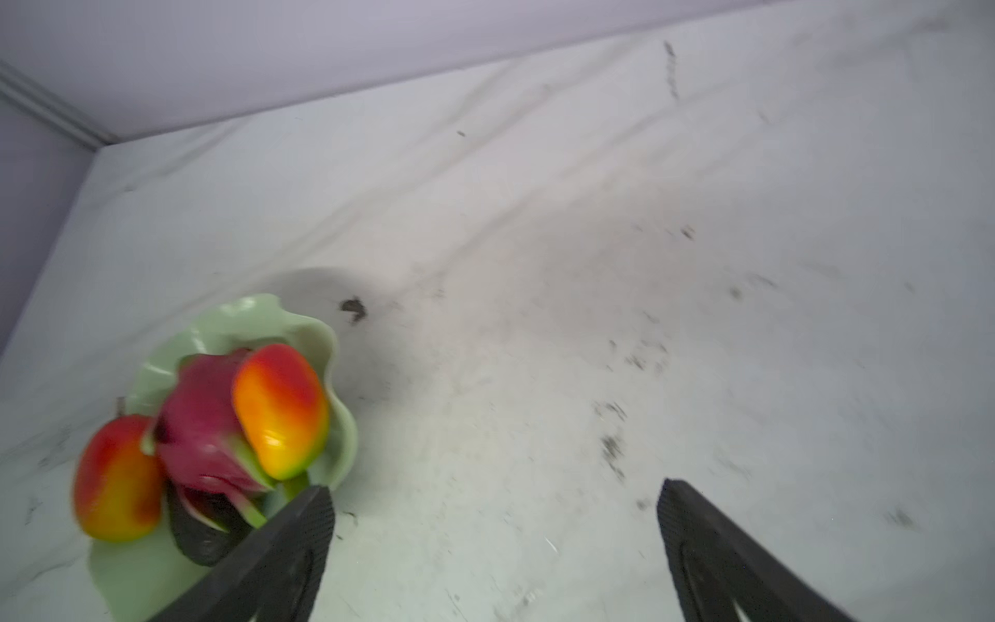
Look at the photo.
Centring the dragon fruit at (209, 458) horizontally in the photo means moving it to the right.
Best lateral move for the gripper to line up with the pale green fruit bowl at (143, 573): left.
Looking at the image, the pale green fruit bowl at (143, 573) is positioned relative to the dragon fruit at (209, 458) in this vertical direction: down.
